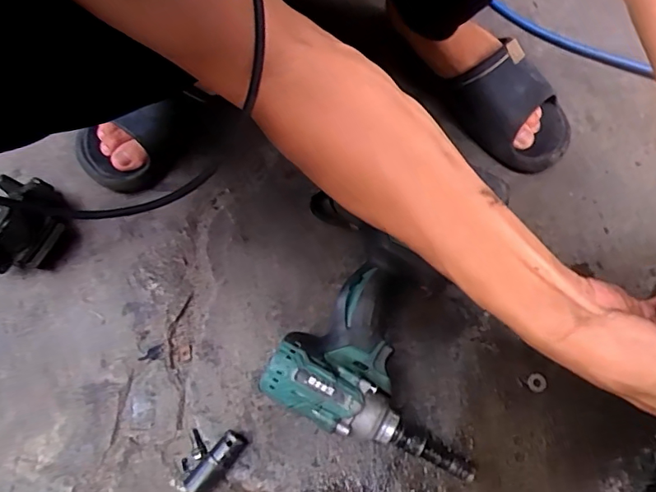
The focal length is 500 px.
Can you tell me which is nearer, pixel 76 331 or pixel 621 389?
pixel 621 389

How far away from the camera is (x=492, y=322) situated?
1.685 ft

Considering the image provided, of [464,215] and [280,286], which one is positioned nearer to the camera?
[464,215]

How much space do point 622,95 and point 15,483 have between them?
76.5 cm

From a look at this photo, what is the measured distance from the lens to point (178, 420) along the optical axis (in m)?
0.484

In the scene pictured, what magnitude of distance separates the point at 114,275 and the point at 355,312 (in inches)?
9.77

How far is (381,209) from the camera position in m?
0.315

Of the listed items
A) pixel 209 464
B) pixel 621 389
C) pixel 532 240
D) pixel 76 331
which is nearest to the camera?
pixel 621 389

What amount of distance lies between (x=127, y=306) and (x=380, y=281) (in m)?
0.254

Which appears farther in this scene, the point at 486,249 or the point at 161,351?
the point at 161,351

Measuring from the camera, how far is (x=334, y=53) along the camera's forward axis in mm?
326

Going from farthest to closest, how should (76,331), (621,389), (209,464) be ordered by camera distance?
(76,331), (209,464), (621,389)

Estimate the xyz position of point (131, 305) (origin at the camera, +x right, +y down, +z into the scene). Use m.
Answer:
(-0.196, 0.060, 0.515)

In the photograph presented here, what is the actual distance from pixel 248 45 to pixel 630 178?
1.596ft

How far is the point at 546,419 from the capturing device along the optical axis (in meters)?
0.477

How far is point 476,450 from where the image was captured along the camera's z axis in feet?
1.539

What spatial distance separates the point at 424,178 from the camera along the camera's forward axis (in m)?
0.312

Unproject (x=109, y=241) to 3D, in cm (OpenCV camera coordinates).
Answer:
(-22.5, -0.5, 53.3)

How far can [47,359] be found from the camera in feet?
1.592

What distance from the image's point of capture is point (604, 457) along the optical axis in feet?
1.522

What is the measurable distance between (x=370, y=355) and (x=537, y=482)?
0.641 feet

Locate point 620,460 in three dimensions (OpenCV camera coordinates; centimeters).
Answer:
(27.6, 20.2, 46.3)

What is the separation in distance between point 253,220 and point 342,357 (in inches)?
7.33
